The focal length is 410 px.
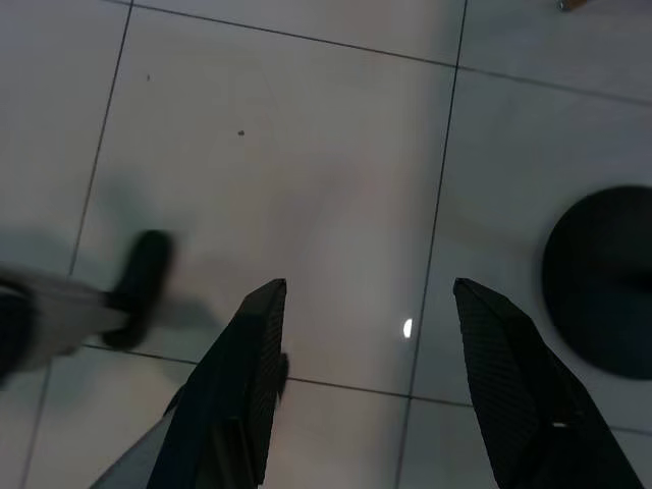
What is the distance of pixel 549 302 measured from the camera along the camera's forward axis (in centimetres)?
70.9

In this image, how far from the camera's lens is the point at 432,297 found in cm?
68.0

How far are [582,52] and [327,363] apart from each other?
775 millimetres

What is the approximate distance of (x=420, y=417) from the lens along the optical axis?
0.658 m

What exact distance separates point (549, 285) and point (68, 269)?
31.66 inches

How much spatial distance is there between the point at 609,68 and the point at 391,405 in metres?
0.788

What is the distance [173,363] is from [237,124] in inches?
15.75

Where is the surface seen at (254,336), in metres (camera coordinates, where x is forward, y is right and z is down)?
(0.081, -0.014, 0.019)

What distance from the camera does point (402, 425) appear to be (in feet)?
2.169

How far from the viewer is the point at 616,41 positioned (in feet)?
2.740

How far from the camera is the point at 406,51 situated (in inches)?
28.25

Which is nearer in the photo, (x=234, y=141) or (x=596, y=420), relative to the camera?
(x=596, y=420)

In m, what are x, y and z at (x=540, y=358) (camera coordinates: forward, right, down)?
(0.078, 0.041, 0.023)

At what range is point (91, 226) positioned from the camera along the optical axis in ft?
2.174

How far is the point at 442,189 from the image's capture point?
27.64 inches

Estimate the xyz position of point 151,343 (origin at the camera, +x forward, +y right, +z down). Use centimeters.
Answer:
(64.7, -27.2, 16.7)

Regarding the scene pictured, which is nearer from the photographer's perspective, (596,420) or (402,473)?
(596,420)

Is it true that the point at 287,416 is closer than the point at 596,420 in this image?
No

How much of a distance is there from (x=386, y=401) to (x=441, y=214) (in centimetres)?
32.3

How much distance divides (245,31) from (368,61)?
218mm

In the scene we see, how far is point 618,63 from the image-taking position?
834 mm
